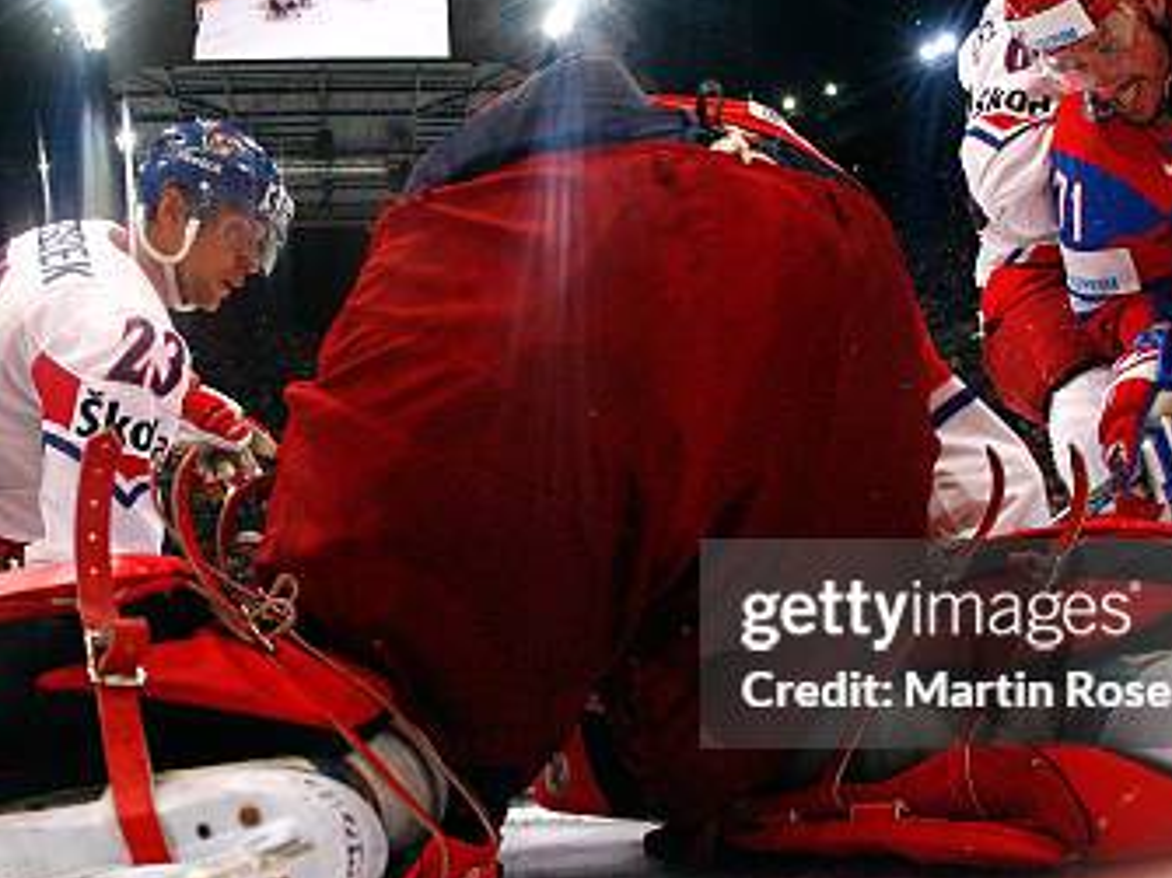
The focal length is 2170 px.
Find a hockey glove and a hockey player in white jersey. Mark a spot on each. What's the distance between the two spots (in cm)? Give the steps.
Hockey glove: pixel (1152, 411), depth: about 369.3 cm
Hockey player in white jersey: pixel (5, 418), depth: about 369.0 cm
Offset across the image: about 195.0 cm
Depth offset = 369.3 - 369.0 = 0.3 cm
Total distance = sqrt(offset across the image^2 + depth offset^2) = sqrt(195.0^2 + 0.3^2) = 195.0 cm
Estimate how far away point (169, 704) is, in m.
1.92
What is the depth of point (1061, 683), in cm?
223.6
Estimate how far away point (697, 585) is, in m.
2.12
